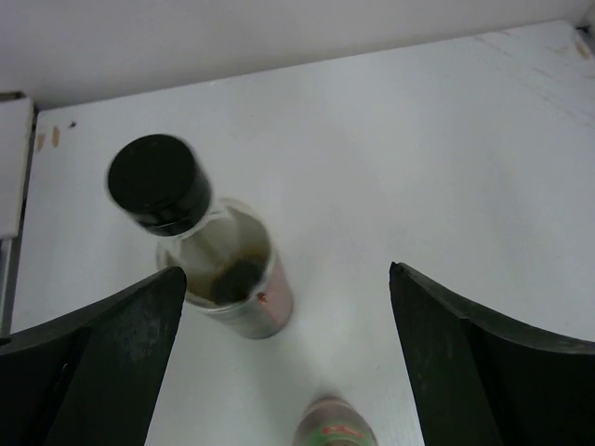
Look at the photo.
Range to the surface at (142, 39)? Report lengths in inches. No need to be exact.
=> 16 in
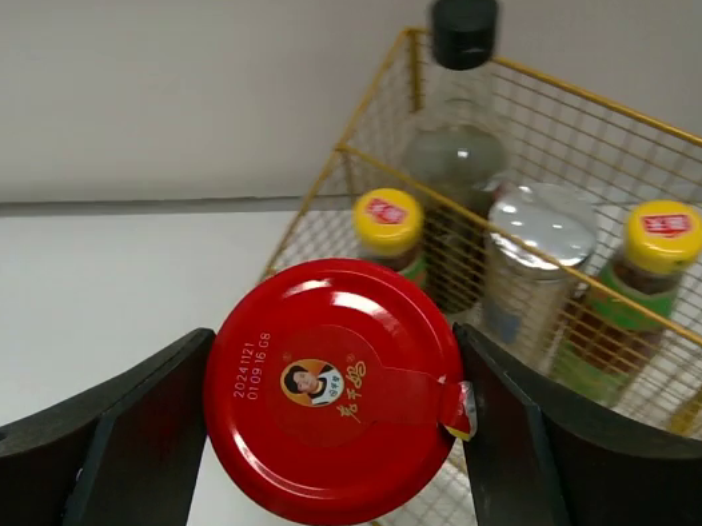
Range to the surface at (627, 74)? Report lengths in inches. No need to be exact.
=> 17 in
